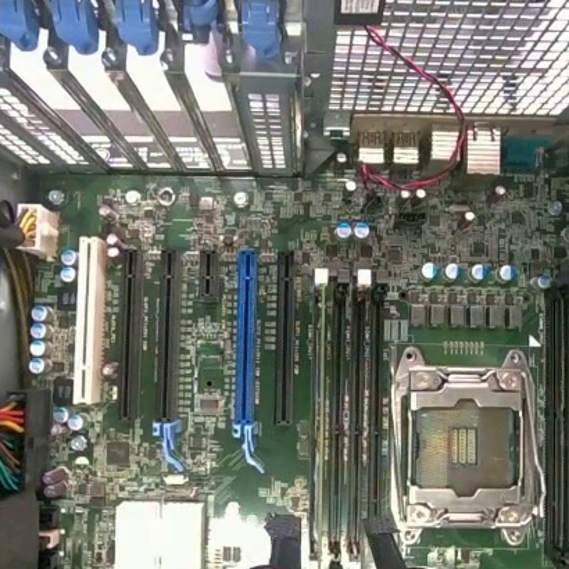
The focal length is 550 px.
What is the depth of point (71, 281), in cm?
28.8
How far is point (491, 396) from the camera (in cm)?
28.5
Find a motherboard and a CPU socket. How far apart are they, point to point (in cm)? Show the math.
Motherboard: pixel (319, 350), depth ~ 29.2 cm
CPU socket: pixel (464, 454), depth ~ 28.9 cm
Gap across the image ~ 9.4 cm
Depth gap = 29.2 - 28.9 = 0.3 cm
Distance = sqrt(gap across the image**2 + depth gap**2) = sqrt(9.4**2 + 0.3**2) = 9.4 cm
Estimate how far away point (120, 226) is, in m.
0.30
